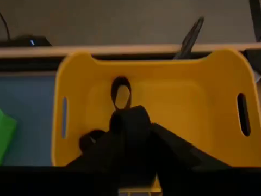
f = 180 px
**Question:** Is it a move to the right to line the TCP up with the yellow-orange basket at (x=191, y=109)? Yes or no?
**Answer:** Yes

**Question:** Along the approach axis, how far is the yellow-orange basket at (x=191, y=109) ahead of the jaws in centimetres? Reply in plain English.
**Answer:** In the gripper's forward direction, the gap from the tips to the yellow-orange basket at (x=191, y=109) measures 13.2 cm.

